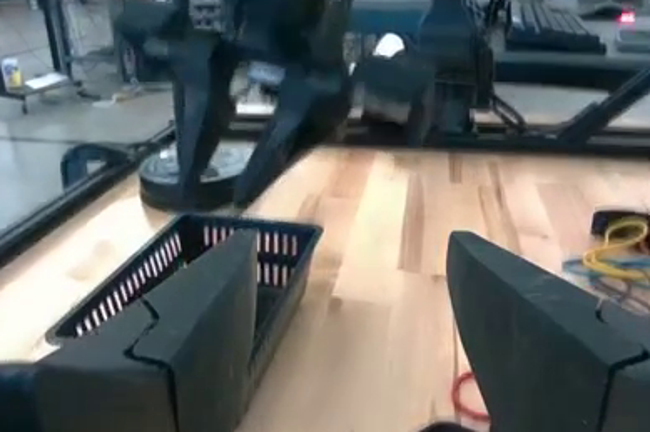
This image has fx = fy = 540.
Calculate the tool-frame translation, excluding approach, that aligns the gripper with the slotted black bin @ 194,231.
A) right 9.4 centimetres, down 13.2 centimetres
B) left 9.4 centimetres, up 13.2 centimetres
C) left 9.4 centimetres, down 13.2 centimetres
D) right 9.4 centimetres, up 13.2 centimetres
C) left 9.4 centimetres, down 13.2 centimetres
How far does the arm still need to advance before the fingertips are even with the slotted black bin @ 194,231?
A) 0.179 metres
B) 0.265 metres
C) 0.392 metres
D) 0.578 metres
B) 0.265 metres
